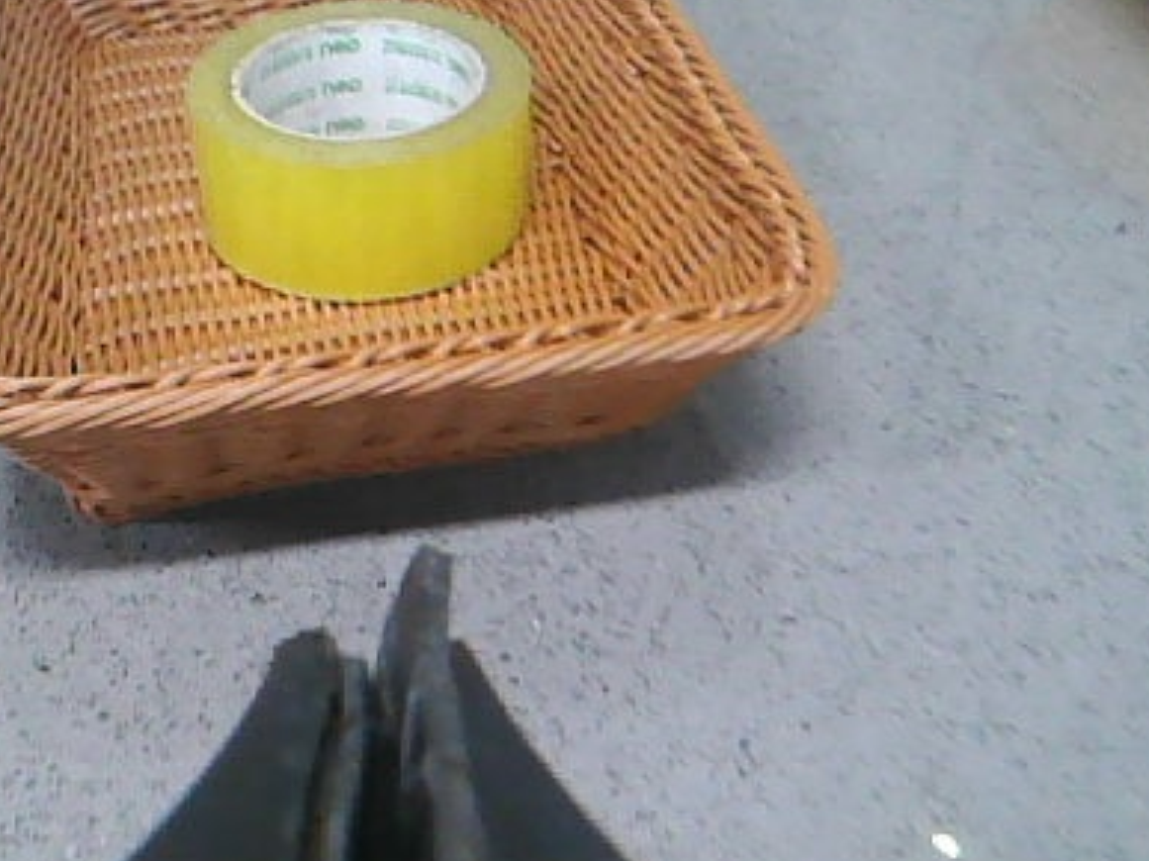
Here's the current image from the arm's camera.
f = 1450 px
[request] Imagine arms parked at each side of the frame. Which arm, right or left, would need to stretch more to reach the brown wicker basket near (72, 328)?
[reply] Right.
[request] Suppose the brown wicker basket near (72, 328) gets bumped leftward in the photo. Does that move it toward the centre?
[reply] No.
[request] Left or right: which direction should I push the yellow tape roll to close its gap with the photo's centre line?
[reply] Right.
